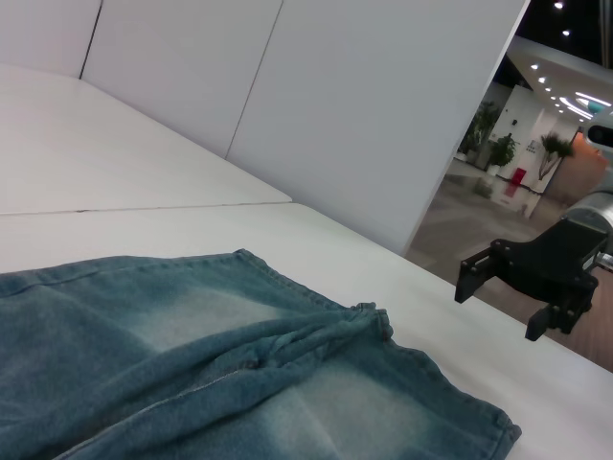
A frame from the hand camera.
- Please estimate how far the point at <548, 324> lies from the point at <451, 415>. Give it in centimetres. Return JSON.
- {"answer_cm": 12.4}
- Please estimate how far the point at <243, 176> lies from the point at <48, 258>. Give it in centimetres. Return JSON.
- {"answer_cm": 57.9}
- Please estimate how far the point at <103, 41> lies from the point at <499, 150>. Give it in centimetres. Return JSON.
- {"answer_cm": 492.2}
- how far away is the point at <499, 150> from the camera in this shot
Give it in centimetres. Return JSON.
- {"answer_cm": 555.9}
- Tell me the distance from the camera to the point at <548, 324>. Give it in centimetres. Return JSON.
- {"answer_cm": 52.6}
- Estimate the camera's range to the point at <157, 229>. Give it in centimetres. Return JSON.
- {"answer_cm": 65.2}
- Which object has the greater depth, the point at <103, 41> or the point at <451, 415>? Return JSON.
- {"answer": "point at <103, 41>"}
